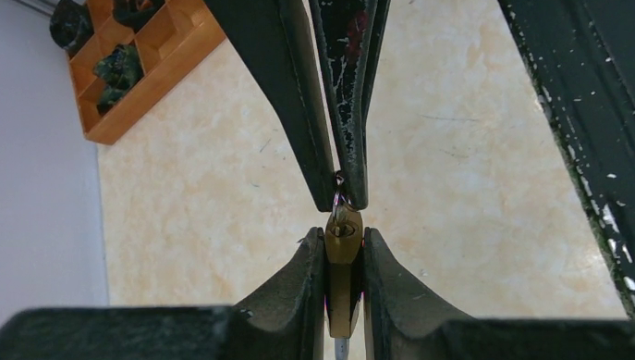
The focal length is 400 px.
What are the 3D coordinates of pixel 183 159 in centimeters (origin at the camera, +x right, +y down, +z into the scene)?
(-20.8, -3.1, 64.2)

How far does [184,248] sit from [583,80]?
552mm

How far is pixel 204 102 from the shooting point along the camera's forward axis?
63.5 centimetres

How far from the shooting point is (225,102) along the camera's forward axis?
61.2cm

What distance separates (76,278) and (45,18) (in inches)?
19.72

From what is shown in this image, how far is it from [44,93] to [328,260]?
821mm

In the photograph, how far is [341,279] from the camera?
12.2 centimetres

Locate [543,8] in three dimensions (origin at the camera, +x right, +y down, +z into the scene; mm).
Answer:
(228, -173, 389)

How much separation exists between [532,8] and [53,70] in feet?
2.65

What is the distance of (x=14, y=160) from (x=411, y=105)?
638 millimetres

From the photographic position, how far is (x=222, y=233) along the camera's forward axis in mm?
575

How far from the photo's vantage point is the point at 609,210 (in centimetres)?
33.6

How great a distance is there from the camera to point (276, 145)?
1.794ft

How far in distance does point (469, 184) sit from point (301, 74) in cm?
34.9

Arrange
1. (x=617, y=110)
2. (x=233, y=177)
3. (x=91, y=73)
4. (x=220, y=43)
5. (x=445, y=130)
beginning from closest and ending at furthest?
(x=617, y=110) → (x=445, y=130) → (x=233, y=177) → (x=220, y=43) → (x=91, y=73)

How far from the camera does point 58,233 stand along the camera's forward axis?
2.269 feet

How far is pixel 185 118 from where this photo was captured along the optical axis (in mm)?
652

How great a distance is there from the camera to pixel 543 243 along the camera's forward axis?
0.36 meters

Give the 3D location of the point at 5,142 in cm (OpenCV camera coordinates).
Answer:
(-50.0, -6.0, 67.3)

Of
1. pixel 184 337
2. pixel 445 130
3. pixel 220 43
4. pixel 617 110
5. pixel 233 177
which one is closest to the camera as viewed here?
pixel 184 337

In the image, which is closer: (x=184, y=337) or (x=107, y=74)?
(x=184, y=337)

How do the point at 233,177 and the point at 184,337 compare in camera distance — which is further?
the point at 233,177

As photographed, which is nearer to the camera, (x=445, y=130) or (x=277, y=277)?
(x=277, y=277)
